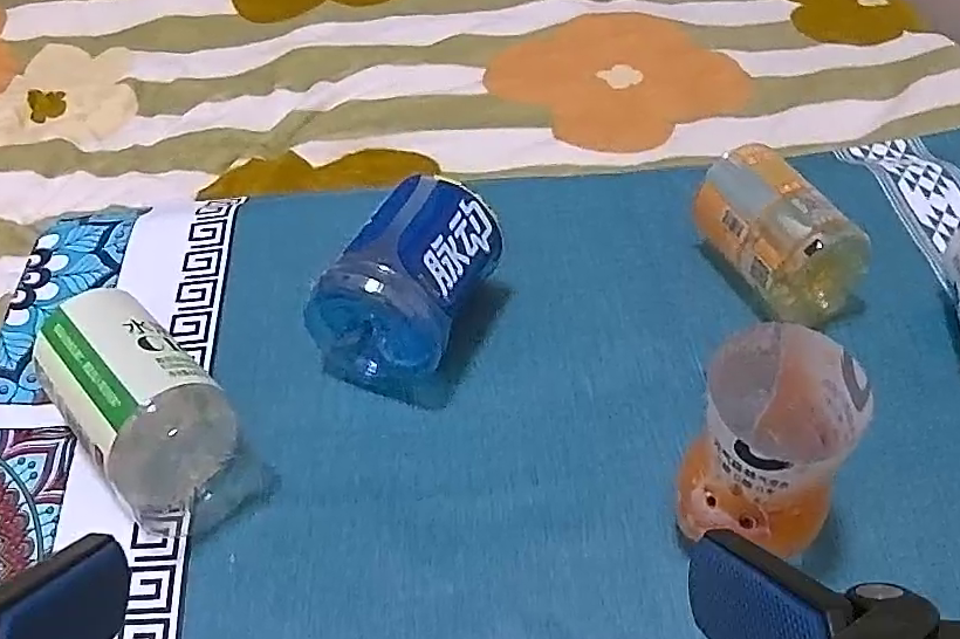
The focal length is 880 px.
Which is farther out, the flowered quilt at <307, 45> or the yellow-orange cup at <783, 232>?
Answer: the flowered quilt
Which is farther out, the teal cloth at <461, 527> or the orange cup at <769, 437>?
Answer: the teal cloth
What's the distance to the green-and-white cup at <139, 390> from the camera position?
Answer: Close to 32.7 cm.
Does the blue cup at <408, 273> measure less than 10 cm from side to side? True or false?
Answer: True.
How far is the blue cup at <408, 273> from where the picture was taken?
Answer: Looks like 36.3 cm.
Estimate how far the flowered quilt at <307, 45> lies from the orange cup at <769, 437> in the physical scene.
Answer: 86.0 cm or so.
